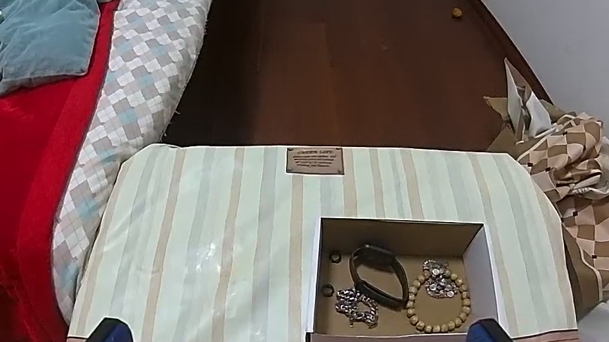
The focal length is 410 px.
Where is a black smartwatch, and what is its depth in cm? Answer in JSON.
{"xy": [376, 256], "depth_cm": 42.7}
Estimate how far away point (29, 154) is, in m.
0.489
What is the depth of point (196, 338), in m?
0.404
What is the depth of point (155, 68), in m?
0.668
